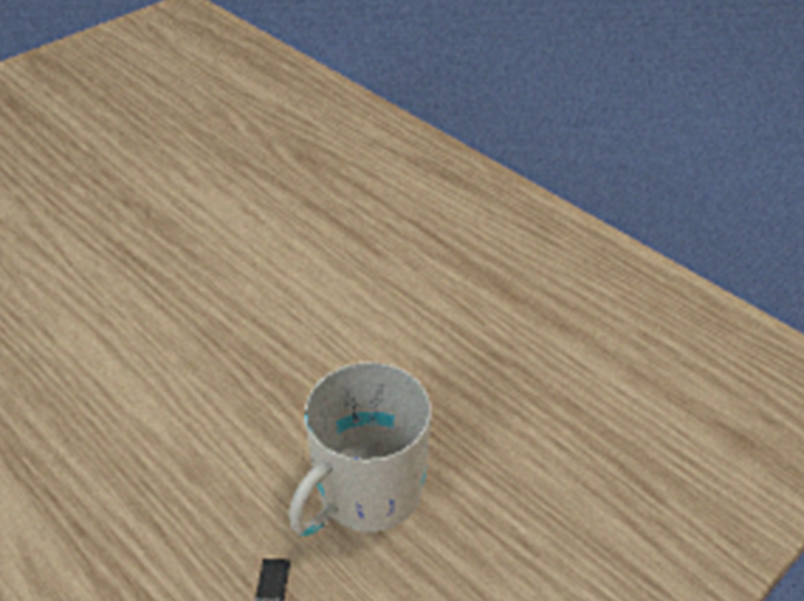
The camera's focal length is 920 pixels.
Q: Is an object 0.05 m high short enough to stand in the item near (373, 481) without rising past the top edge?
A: Yes.
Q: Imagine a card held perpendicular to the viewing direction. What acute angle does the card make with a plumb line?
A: 44°.
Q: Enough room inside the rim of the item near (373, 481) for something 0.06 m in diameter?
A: Yes.
